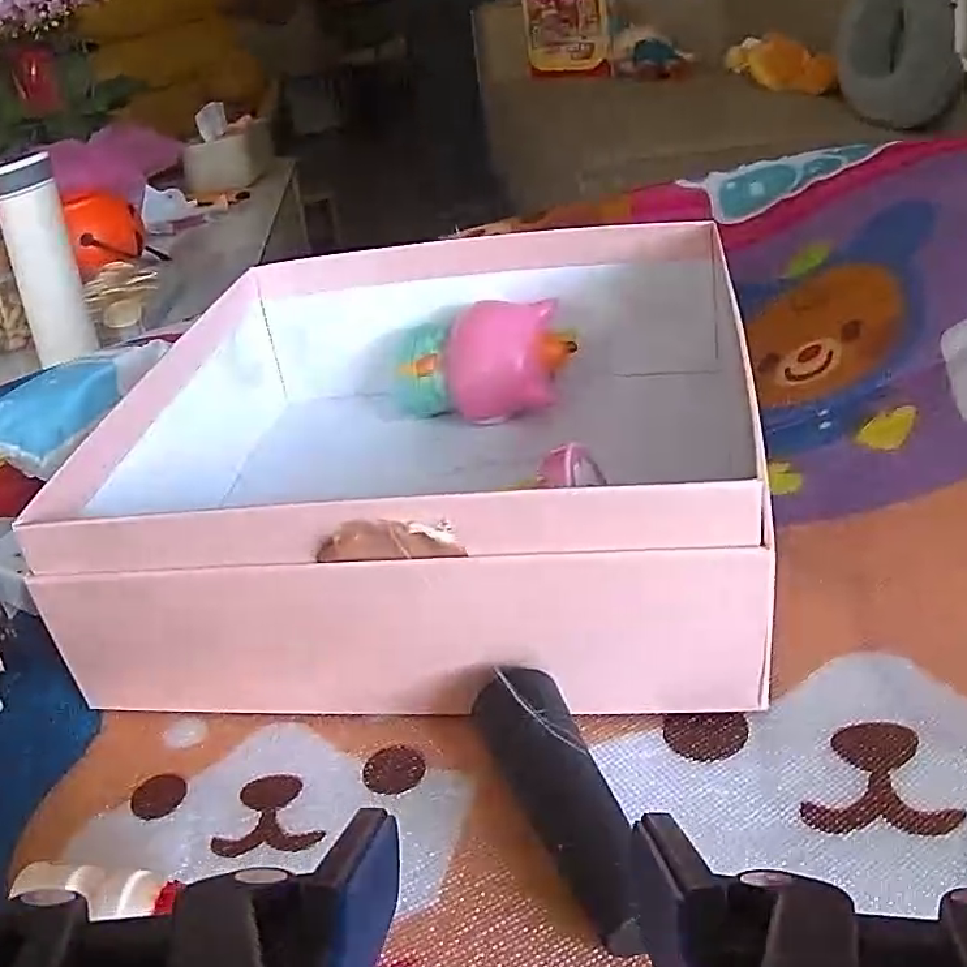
Q: Toward the pink-and-teal toy, does the pink box located at (x=180, y=591) need to move up or down in the image?
A: Up.
Q: in this photo, which way does the pink-and-teal toy have to slide to end up at the pink box located at (x=180, y=591): right or left?
A: Left.
Q: Does the pink-and-teal toy come in narrower than 10 cm?
A: Yep.
Q: is the pink-and-teal toy closer to the camera than the pink box located at (x=180, y=591) or farther? one word please
A: Farther.
